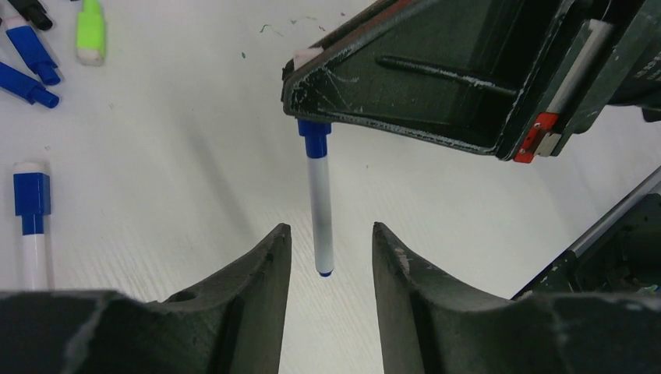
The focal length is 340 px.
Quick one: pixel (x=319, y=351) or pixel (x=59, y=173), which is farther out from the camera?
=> Pixel (x=319, y=351).
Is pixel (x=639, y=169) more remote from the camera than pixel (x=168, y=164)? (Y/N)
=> Y.
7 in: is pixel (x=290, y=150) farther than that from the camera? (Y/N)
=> Y.
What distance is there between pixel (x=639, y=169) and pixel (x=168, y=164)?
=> About 21.1 in.
